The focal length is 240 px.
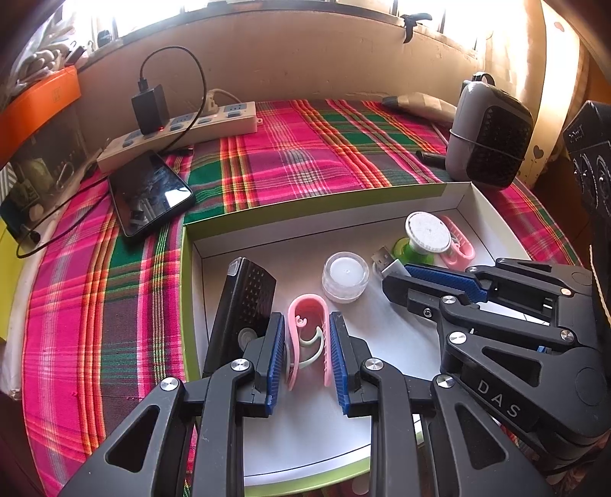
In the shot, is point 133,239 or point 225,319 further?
point 133,239

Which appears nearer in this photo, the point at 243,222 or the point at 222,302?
the point at 222,302

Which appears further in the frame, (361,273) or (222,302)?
(361,273)

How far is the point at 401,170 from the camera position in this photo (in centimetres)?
23.3

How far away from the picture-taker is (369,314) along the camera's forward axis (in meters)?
0.137

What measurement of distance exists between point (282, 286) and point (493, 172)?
27.2cm

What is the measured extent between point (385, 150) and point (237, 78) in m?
0.310

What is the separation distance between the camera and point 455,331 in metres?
0.084

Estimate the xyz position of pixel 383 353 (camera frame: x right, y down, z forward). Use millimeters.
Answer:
(45, 54, 123)

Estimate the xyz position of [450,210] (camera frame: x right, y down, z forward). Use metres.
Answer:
(0.142, -0.048, 0.196)

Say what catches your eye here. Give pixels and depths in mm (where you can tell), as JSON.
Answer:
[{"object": "glossy black phone screen", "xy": [151, 192], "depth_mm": 188}, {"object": "window band", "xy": [267, 5]}]

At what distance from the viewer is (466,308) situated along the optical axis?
8.8 cm

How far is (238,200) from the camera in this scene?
0.621ft

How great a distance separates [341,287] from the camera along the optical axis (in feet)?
0.421

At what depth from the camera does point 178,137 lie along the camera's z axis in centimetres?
24.5

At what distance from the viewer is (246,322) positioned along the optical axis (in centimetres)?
10.9

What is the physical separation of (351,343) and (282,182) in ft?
0.533

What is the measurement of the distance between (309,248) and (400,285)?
0.218 feet
